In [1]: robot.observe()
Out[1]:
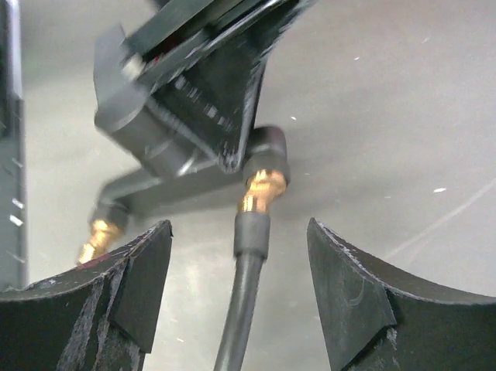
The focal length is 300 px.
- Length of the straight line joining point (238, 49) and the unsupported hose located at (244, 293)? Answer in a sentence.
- The segment joining point (238, 49) and the unsupported hose located at (244, 293) has a length of 11.9cm.
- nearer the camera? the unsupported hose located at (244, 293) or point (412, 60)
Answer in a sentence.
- Of the two, the unsupported hose located at (244, 293) and point (412, 60), the one nearest the camera is the unsupported hose located at (244, 293).
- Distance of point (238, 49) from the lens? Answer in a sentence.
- Point (238, 49) has a depth from the camera of 14.9cm.
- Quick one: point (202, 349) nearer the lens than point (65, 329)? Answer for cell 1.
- no
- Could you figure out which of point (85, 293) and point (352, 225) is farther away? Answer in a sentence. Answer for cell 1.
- Out of point (85, 293) and point (352, 225), the one further from the camera is point (352, 225).
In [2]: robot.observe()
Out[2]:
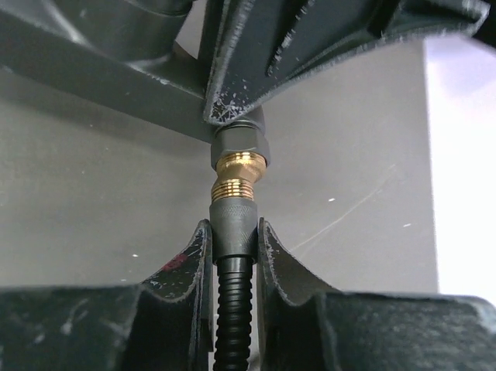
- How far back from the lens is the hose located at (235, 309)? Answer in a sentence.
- In camera coordinates, the hose located at (235, 309) has a depth of 11.5cm.
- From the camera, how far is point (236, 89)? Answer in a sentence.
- Along the camera's viewing axis, point (236, 89) is 13.5cm out.
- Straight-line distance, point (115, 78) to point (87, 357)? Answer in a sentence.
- Measured in 3D, the distance from point (115, 78) to point (87, 357) is 11.7cm.
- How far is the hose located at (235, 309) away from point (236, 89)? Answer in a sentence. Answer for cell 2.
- The estimated distance from point (236, 89) to the hose located at (235, 309) is 9.2cm.
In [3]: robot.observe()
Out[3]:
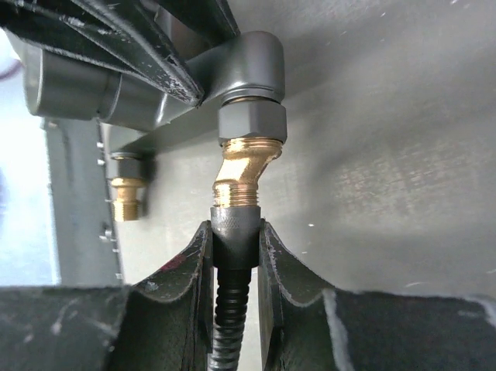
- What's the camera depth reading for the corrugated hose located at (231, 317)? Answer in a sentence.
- The camera sees the corrugated hose located at (231, 317) at a depth of 12.0cm.
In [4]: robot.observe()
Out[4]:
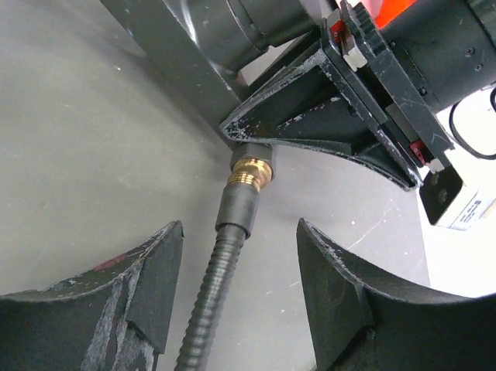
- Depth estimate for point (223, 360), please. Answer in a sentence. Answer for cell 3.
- As far as I can tell, point (223, 360) is 11.8cm from the camera.
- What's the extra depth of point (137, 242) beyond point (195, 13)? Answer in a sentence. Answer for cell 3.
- The difference in camera distance, point (137, 242) minus point (195, 13), is 13.3cm.
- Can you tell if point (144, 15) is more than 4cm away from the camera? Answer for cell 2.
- yes
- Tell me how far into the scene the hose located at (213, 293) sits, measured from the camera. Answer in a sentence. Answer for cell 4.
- From where the picture was taken, the hose located at (213, 293) is about 14.0cm away.
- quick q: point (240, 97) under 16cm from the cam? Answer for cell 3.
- yes
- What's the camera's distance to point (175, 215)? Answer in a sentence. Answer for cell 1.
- From the lens, point (175, 215) is about 29.2cm away.
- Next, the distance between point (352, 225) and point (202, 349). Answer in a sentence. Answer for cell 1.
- Point (352, 225) and point (202, 349) are 17.3cm apart.
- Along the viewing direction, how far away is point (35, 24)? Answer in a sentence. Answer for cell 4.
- The camera is separated from point (35, 24) by 15.9cm.
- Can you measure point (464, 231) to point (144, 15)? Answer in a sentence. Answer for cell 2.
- The distance separating point (464, 231) and point (144, 15) is roughly 59.1cm.
